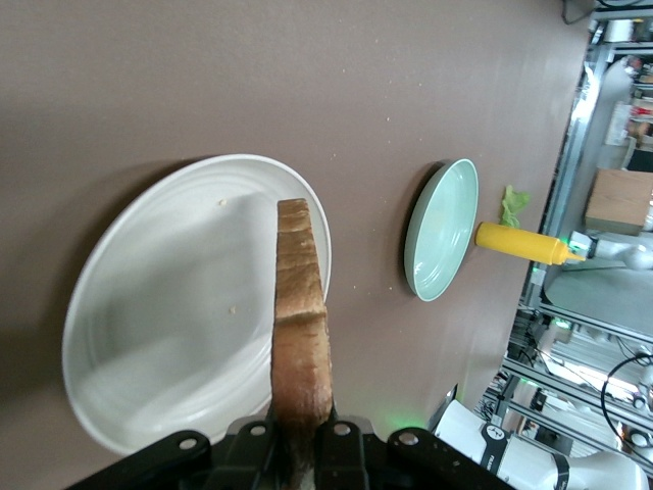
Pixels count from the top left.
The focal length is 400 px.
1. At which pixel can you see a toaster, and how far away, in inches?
I can't find the toaster in this picture.
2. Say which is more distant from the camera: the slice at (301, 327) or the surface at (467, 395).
The surface at (467, 395).
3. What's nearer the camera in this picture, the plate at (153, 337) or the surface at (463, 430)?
The plate at (153, 337).
